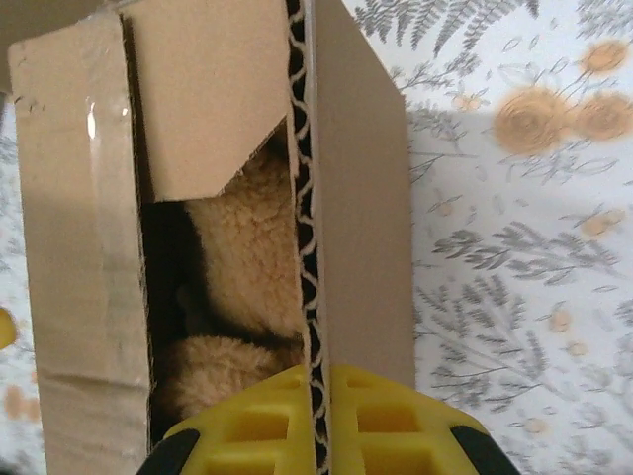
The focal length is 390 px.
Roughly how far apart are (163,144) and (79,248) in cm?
5.5

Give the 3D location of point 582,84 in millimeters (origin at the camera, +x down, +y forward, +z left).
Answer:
(-98, 245, -168)

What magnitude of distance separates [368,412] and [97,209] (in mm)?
122

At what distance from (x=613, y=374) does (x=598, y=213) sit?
96mm

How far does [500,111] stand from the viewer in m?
0.26

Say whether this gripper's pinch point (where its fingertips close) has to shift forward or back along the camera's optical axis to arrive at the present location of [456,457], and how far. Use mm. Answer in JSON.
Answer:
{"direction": "back", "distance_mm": 35}

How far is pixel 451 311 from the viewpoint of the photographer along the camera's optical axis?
0.27m

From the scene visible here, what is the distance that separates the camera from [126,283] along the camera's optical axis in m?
0.14

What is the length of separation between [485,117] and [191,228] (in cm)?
20.9

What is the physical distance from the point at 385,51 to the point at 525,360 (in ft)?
0.80

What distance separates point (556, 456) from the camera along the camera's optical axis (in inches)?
9.20

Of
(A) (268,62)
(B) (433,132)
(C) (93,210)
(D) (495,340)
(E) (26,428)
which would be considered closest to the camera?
(A) (268,62)

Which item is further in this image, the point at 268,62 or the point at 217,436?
the point at 268,62

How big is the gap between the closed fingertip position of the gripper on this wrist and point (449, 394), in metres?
0.20

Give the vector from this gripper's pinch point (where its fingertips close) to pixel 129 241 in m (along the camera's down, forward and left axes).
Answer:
(-0.034, 0.043, 0.069)

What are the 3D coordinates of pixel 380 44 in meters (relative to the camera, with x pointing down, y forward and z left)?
(-0.152, 0.303, -0.048)

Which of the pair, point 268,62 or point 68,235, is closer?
point 268,62

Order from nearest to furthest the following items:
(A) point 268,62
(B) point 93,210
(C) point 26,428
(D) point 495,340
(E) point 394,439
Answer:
(E) point 394,439
(A) point 268,62
(B) point 93,210
(D) point 495,340
(C) point 26,428

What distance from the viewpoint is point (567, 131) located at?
246 mm

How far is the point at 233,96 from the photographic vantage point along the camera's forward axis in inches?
4.87

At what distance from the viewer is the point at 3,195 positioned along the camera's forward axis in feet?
1.64

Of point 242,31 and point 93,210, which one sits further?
point 93,210

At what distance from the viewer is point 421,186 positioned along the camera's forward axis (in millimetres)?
281

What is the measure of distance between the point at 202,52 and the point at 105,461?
15.9 centimetres

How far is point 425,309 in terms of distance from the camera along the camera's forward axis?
0.894 ft

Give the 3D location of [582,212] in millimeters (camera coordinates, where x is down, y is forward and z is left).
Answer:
(-16, 239, -164)

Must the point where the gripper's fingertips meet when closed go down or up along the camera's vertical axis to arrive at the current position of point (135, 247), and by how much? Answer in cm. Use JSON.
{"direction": "up", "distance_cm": 3.2}
